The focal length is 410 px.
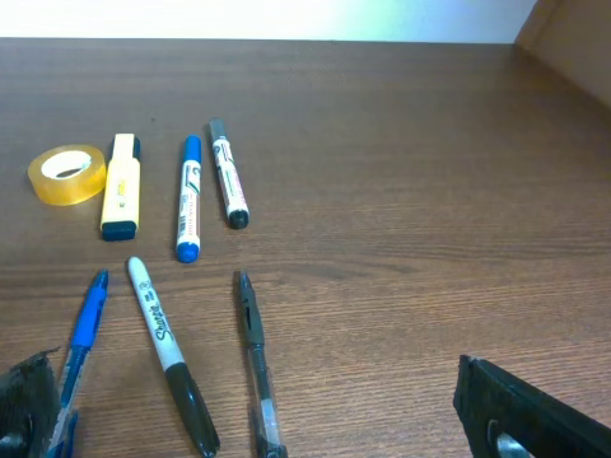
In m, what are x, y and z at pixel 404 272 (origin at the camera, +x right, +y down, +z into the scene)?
(0.070, 0.032, 0.308)

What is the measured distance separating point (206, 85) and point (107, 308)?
0.997 feet

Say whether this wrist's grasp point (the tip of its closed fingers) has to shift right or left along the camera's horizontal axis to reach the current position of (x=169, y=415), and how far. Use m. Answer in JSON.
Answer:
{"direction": "left", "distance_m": 0.061}

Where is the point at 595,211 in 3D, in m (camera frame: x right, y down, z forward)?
(0.257, -0.015, 0.395)

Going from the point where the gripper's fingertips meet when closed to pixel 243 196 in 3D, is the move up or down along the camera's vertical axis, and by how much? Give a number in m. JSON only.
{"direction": "up", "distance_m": 0.061}

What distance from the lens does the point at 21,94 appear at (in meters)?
0.397

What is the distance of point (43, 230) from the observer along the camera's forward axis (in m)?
0.280

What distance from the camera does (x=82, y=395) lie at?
0.209 metres

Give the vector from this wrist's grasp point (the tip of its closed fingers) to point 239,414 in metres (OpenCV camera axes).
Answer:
(-0.025, 0.064, 0.124)

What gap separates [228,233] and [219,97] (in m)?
0.207

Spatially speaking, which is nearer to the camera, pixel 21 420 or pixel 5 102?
pixel 21 420

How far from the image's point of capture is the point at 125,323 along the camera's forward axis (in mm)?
242

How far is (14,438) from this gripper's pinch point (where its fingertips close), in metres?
0.051

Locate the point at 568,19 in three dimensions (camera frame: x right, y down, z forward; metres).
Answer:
(0.359, -0.289, 0.605)

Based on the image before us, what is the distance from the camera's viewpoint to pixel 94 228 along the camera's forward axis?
0.951 feet

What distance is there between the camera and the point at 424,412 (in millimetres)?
237

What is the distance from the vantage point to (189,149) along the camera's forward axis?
1.144ft

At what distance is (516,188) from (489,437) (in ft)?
1.187

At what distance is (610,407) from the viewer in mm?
259

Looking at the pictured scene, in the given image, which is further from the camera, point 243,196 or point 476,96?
point 476,96

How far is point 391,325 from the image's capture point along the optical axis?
0.899 ft

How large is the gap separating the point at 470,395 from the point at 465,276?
234mm

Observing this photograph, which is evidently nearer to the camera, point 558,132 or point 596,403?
point 596,403

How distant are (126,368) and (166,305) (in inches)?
1.78

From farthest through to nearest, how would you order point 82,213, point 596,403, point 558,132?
point 558,132, point 82,213, point 596,403

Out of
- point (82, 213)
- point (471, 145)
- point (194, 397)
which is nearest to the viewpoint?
point (194, 397)

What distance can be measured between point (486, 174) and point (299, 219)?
200 mm
